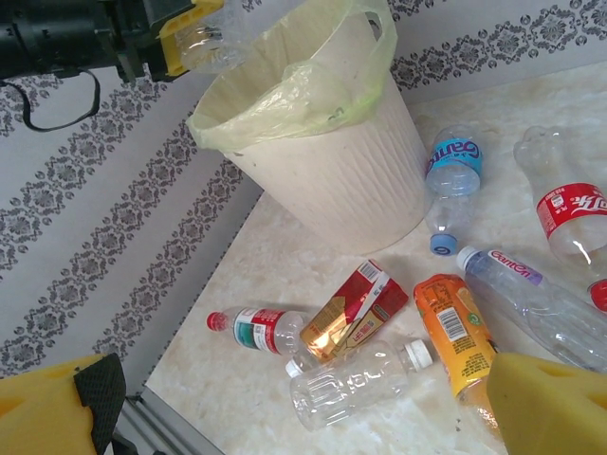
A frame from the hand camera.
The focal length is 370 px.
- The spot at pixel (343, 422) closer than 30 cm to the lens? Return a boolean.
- False
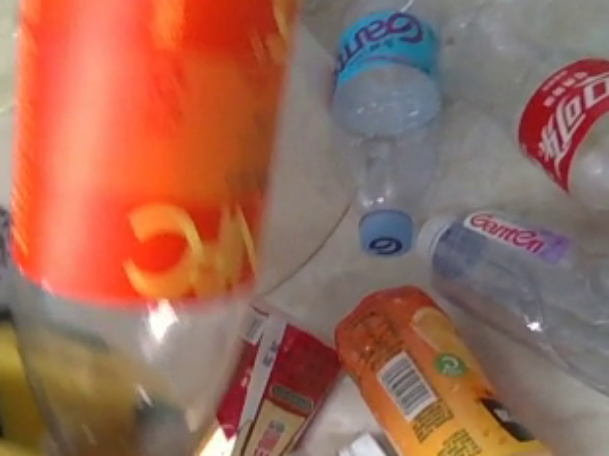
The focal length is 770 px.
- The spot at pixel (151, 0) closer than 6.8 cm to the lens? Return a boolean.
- False
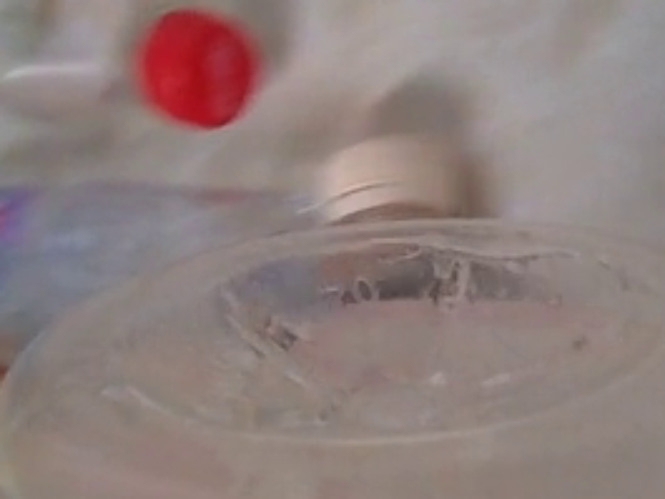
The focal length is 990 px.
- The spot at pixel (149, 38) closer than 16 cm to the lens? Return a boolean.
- False
